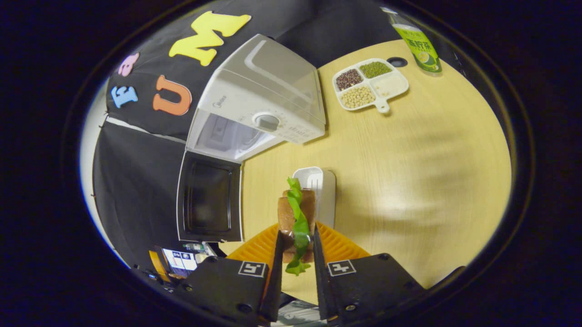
Question: Looking at this photo, is the microwave oven at (259, 102) or the sandwich at (296, 218) farther from where the picture was taken?
Answer: The microwave oven.

Question: Looking at this photo, is pixel (264, 110) or the microwave door at (208, 196) farther from where the picture was taken?
Answer: The microwave door at (208, 196).

Question: Looking at this photo, is pixel (232, 135) or pixel (326, 270) farther from where the picture was taken?
Answer: Pixel (232, 135).

Question: Looking at this photo, is pixel (361, 202) or pixel (195, 94) farther from where the picture was taken?
Answer: Pixel (195, 94).

Question: Looking at this photo, is pixel (253, 166) or pixel (317, 96) farther from where the picture was taken?
Answer: Pixel (253, 166).

